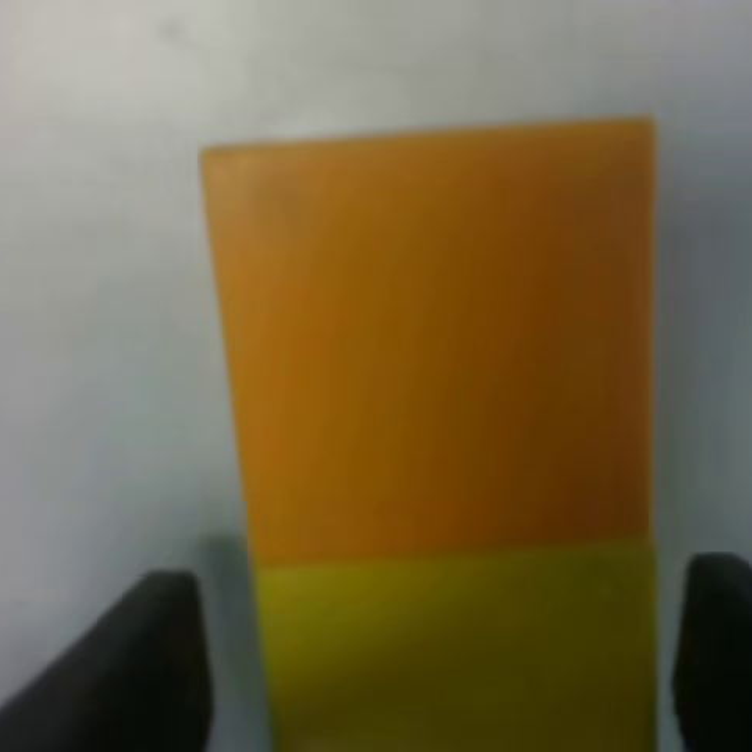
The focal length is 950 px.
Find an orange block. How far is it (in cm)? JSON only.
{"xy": [437, 293], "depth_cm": 9.9}
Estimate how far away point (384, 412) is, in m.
0.102
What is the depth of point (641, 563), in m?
0.108
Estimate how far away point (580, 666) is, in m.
0.111
